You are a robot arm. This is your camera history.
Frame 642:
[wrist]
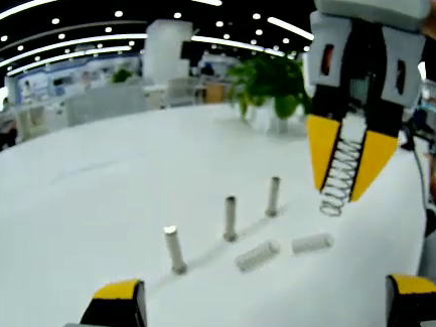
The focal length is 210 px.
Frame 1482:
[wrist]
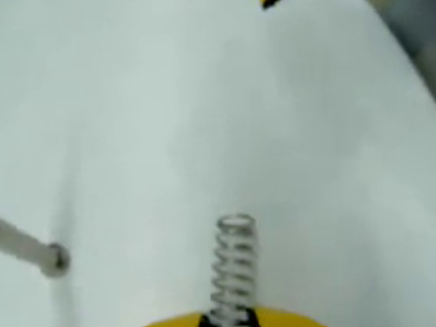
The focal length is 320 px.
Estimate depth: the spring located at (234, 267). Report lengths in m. 0.126 m
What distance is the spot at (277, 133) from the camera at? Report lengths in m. 0.161 m
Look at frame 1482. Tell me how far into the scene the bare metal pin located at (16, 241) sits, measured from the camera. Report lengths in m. 0.102 m
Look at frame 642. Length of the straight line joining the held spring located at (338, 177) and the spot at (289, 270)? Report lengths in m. 0.135 m
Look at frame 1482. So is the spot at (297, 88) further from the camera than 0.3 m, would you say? No
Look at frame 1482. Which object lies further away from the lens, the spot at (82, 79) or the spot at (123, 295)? The spot at (82, 79)
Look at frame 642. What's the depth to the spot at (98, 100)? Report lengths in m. 0.912 m
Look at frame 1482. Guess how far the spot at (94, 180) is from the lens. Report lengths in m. 0.155 m
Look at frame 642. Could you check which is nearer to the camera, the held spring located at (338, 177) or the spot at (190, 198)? The held spring located at (338, 177)
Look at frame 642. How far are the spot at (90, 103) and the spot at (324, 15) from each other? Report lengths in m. 1.068 m
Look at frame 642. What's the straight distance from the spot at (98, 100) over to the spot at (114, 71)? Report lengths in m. 4.704 m
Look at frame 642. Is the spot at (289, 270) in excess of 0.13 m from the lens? Yes
